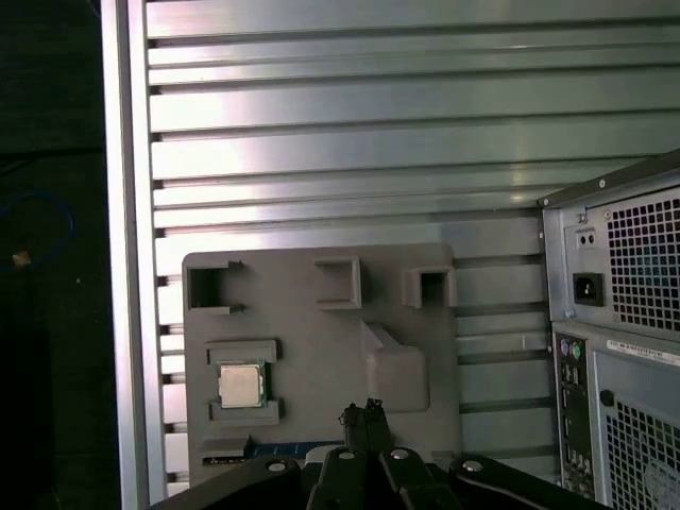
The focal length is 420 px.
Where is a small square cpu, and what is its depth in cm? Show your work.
Position in the image: (241, 381)
Endpoints: (241, 363), (243, 407)
Size in the image = √((243 - 241)² + (407 - 363)²) = 44 px
True size ≈ 3.4 cm
Distance = focal length × true size / size in the image = 420 × 3.4 / 44 = 32.5 cm
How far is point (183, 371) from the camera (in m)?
0.34
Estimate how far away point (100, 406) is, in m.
1.18
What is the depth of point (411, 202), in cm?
35.1
